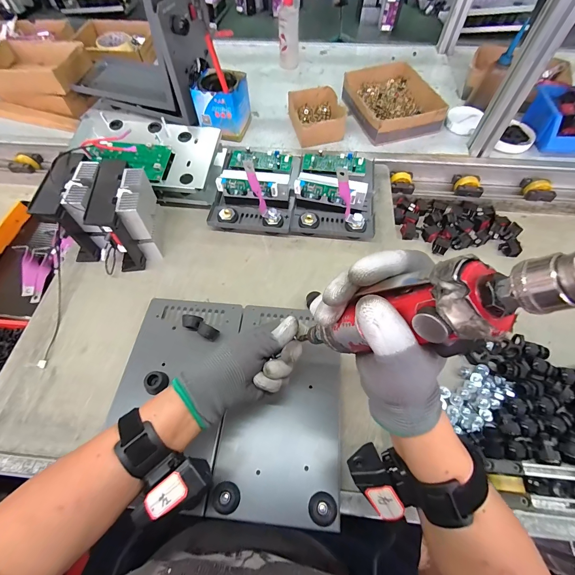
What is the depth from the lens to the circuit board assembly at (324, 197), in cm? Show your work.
Edge pixels: (331, 154), (331, 238)
Actual size across the line of sight ≈ 15.8 cm
Size in pixels = 238 - 154 = 84 px
Focal length ≈ 300 px
Distance = focal length · actual size / size in pixels = 300 · 15.8 / 84 = 56.4 cm
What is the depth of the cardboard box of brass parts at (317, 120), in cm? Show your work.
Edge pixels: (317, 86), (317, 146)
Actual size across the line of sight ≈ 13.6 cm
Size in pixels = 146 - 86 = 60 px
Distance = focal length · actual size / size in pixels = 300 · 13.6 / 60 = 68.0 cm
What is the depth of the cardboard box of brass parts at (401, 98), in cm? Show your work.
Edge pixels: (351, 112), (437, 93)
Actual size across the line of sight ≈ 21.0 cm
Size in pixels = √((437 - 351)² + (112 - 93)²) = 88 px
Distance = focal length · actual size / size in pixels = 300 · 21.0 / 88 = 71.6 cm
